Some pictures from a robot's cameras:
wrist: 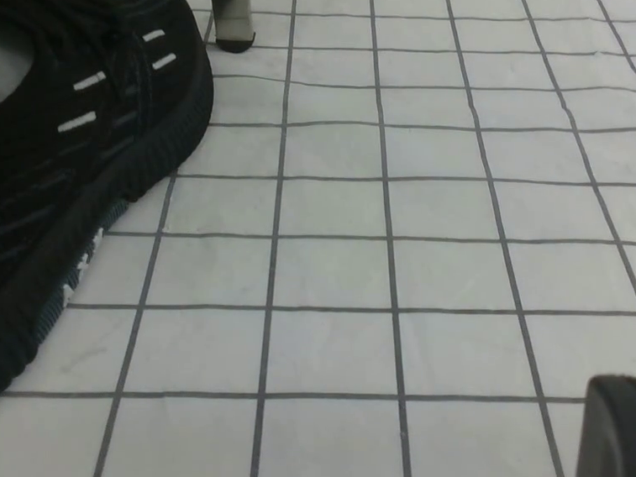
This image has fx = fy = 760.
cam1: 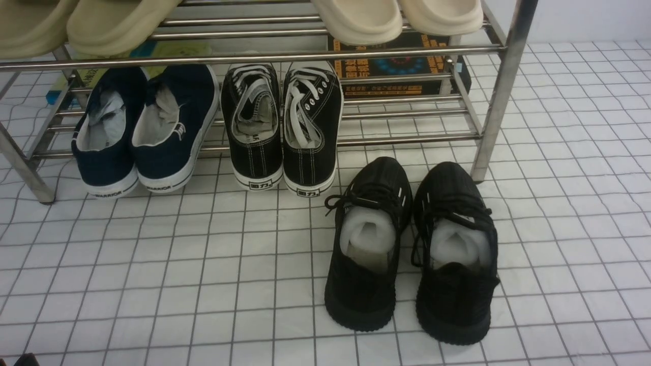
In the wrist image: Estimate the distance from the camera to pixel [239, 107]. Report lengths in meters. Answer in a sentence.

It's about 0.356 m away.

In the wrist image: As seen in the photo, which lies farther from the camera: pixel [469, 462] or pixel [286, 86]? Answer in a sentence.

Pixel [286, 86], it's more distant.

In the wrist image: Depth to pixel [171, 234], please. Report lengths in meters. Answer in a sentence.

That's 0.291 m.

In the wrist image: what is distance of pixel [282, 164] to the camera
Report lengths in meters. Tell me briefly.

Depth: 0.323 m.

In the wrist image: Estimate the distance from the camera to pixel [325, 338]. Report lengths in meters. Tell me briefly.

About 0.253 m from the camera.

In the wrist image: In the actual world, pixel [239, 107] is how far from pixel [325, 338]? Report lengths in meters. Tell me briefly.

Around 0.146 m.

